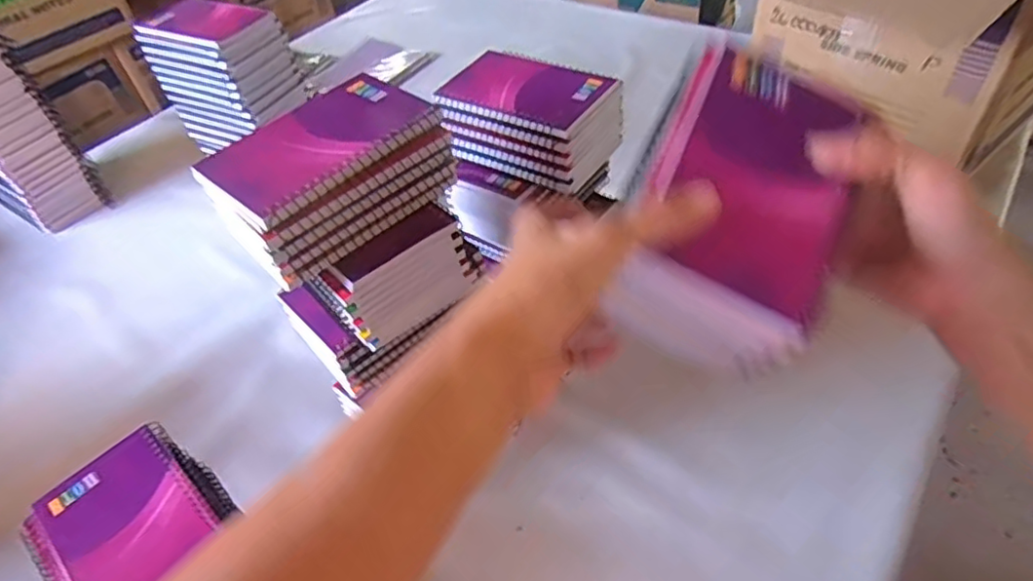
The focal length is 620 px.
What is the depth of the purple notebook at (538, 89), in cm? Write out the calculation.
Endpoints: (434, 94), (619, 81)
Physical span ≈ 14.9 cm
Span in the image = √((619 − 434)² + (94 − 81)²) = 185 px
Distance from the camera = focal length × physical span / span in the image = 620 × 14.9 / 185 = 49.9 cm
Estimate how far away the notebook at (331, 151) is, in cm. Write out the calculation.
Endpoints: (235, 204), (417, 96)
Physical span ≈ 12.6 cm
Span in the image = √((417 − 235)² + (204 − 96)²) = 212 px
Distance from the camera = focal length × physical span / span in the image = 620 × 12.6 / 212 = 36.8 cm
